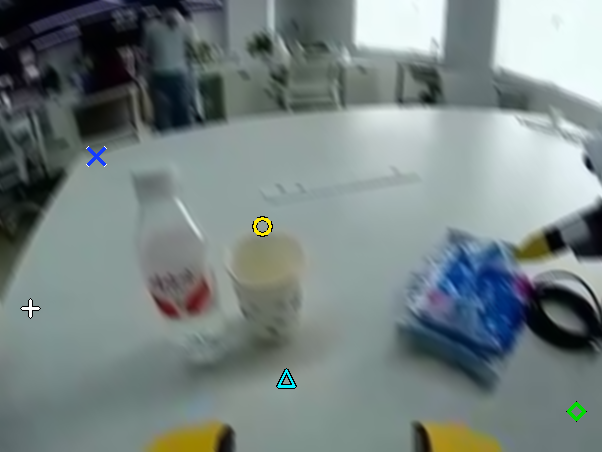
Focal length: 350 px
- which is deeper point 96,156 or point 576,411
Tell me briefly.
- Looks like point 96,156.
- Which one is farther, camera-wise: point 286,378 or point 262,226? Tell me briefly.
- My answer is point 262,226.
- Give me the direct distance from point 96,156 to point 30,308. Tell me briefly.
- approx 66.0 cm
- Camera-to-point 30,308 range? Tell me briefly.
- Approximately 34.7 cm.
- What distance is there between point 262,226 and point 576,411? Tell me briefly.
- Around 43.9 cm.
